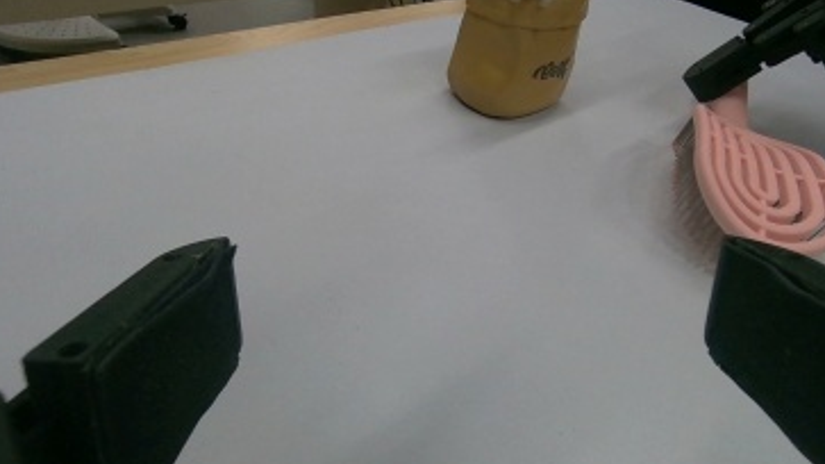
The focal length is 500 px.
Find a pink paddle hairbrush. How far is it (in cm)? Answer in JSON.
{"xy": [769, 180], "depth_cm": 25.4}
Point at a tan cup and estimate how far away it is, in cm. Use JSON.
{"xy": [517, 44], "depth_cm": 29.5}
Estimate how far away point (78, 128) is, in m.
0.276
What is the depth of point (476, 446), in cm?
15.9
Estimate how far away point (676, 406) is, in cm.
17.6
